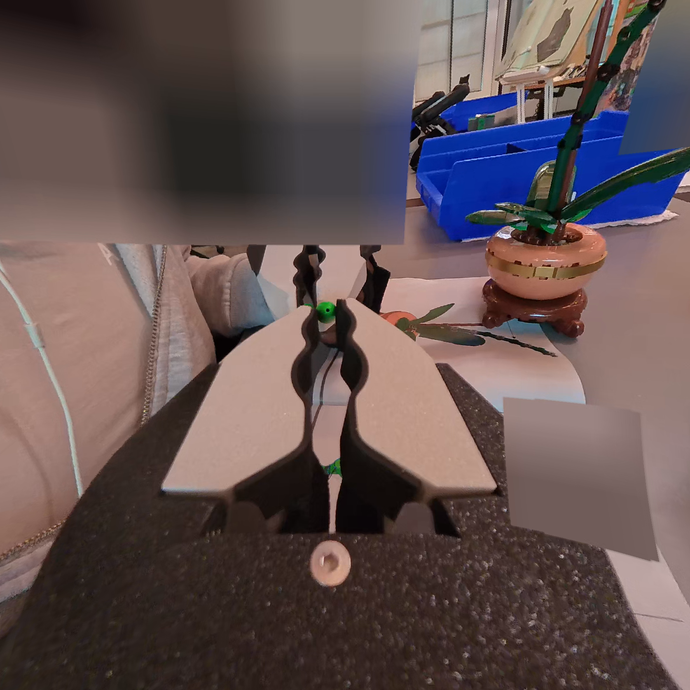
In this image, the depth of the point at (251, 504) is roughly 0.060 m.
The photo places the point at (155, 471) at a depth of 0.065 m.
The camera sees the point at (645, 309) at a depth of 0.289 m.
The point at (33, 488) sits 0.148 m from the camera.
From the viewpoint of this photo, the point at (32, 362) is 0.158 m away.
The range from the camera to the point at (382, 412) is 0.080 m.
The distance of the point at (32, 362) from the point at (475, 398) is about 0.200 m.
